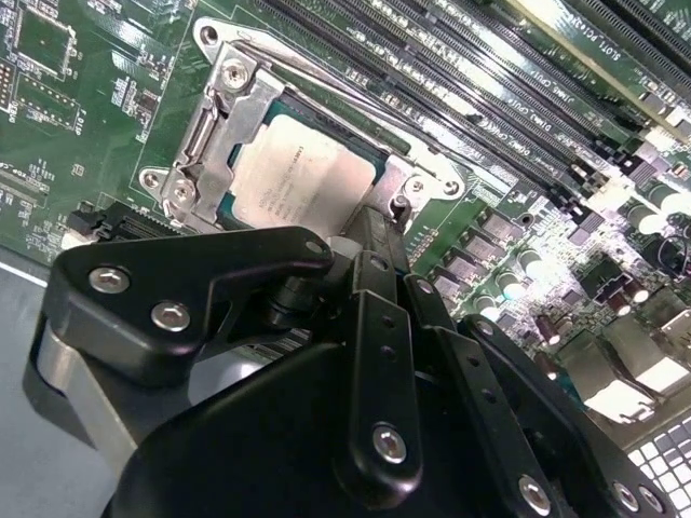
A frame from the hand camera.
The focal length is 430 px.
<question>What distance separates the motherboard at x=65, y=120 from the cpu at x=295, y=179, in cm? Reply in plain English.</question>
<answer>Estimated: 8.4 cm.</answer>
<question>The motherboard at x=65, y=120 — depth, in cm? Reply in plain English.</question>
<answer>Roughly 15.0 cm from the viewpoint.</answer>
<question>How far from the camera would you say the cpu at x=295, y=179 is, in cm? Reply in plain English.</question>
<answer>14.9 cm or so.</answer>
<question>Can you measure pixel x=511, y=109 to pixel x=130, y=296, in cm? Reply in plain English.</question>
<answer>Approximately 12.7 cm.</answer>
